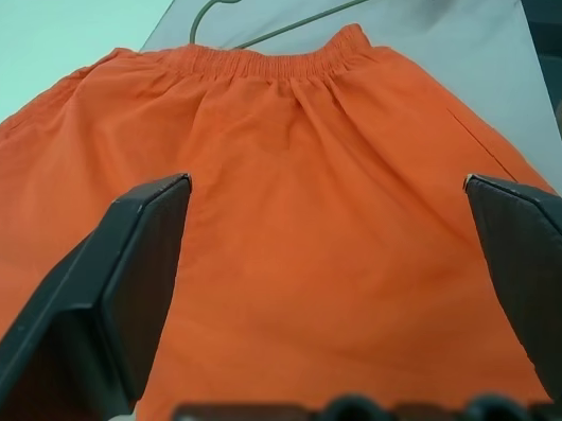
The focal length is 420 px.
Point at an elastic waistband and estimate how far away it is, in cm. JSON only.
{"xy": [349, 44], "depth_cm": 34.7}
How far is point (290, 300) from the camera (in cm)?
24.7
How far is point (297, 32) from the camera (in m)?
0.427
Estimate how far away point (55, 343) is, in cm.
5.9
